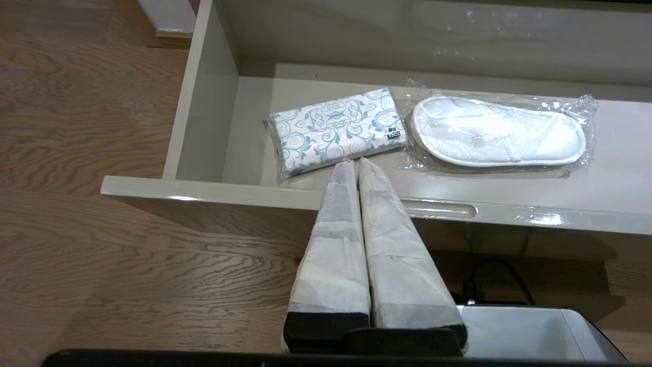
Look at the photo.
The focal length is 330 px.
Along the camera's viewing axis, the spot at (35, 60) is 1045 millimetres out.
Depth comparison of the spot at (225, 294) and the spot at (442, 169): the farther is the spot at (225, 294).
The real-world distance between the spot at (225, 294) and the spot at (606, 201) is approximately 830 millimetres.
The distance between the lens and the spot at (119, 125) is 995 millimetres.
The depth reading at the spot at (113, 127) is 993 millimetres.
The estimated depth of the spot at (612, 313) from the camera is 810 millimetres.
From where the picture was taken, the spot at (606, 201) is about 492 millimetres away.
